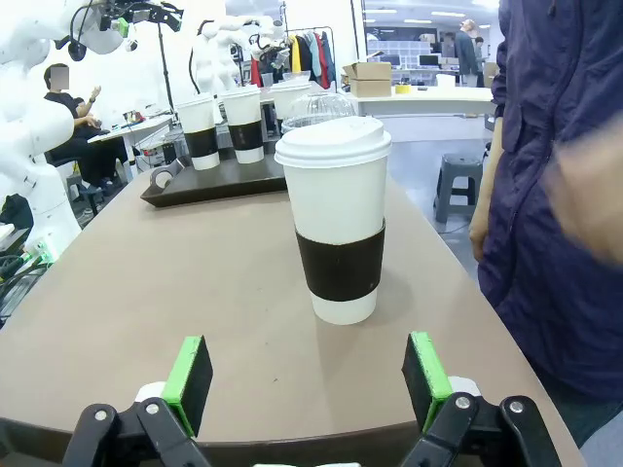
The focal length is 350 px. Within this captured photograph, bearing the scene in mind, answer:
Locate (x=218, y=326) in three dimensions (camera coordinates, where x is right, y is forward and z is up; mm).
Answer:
(-90, 325, -81)

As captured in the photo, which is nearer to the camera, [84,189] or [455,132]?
[84,189]

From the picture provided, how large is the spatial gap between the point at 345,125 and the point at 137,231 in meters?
0.430

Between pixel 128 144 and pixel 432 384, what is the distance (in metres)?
2.589

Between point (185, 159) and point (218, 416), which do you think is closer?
point (218, 416)

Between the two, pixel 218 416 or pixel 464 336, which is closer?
pixel 218 416

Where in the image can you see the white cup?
(336, 219)

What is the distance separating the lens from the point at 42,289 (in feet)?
1.342

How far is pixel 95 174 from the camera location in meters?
2.675

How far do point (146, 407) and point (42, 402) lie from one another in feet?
0.890

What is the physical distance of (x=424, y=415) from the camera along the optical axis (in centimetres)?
10.1

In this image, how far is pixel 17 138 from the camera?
581 mm

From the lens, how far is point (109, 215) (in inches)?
24.64

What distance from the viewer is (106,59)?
2.096 metres

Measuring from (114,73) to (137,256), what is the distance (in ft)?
7.987

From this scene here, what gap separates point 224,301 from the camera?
0.359 metres

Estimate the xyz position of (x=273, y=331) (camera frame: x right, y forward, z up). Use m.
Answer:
(-0.036, 0.314, -0.081)

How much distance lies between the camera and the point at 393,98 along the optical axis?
1642 millimetres
